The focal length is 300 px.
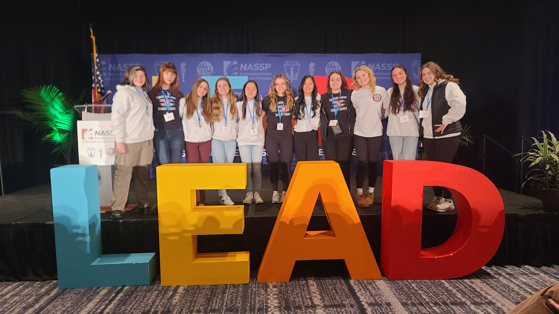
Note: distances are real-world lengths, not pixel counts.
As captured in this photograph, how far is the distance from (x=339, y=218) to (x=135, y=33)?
505 centimetres

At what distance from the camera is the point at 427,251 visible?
244cm

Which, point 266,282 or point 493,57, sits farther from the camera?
point 493,57

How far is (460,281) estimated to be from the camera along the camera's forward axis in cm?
226

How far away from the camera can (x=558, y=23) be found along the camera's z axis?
335cm

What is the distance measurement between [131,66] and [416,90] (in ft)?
9.01

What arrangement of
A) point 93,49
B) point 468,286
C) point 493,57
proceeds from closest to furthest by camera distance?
1. point 468,286
2. point 493,57
3. point 93,49

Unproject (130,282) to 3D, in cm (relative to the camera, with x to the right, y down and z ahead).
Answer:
(-110, 94, 225)

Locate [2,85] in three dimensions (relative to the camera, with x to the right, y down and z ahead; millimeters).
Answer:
(-3639, -940, 3973)

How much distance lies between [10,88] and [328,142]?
14.0 feet

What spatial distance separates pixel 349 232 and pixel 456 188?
0.84m

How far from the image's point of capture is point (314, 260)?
8.79 feet

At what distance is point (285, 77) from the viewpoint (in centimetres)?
300

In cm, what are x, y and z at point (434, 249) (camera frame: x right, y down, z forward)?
(126, 75, 246)

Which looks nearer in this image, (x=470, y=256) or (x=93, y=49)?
(x=470, y=256)

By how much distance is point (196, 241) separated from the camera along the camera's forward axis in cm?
233

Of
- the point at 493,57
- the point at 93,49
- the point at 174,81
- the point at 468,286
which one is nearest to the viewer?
the point at 468,286

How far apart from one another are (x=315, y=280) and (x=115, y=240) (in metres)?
1.67

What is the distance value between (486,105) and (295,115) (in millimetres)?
3112

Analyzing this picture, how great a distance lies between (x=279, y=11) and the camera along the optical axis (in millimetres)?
5391

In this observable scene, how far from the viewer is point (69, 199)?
7.11 ft

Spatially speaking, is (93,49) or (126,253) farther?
(93,49)

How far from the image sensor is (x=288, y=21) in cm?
542
